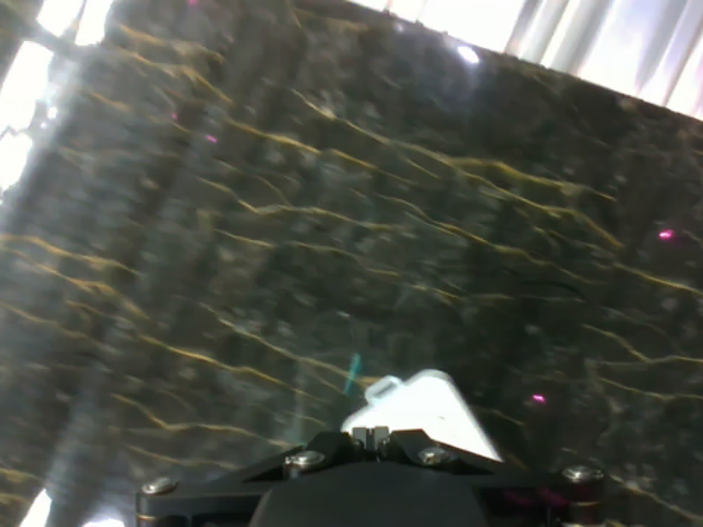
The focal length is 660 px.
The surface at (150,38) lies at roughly 419 mm from the camera.
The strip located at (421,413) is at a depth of 370 mm.
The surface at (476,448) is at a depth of 367 mm.
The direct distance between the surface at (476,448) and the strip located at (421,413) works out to 36 mm.
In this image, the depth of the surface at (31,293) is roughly 426 mm.
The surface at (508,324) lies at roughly 391 mm from the camera.
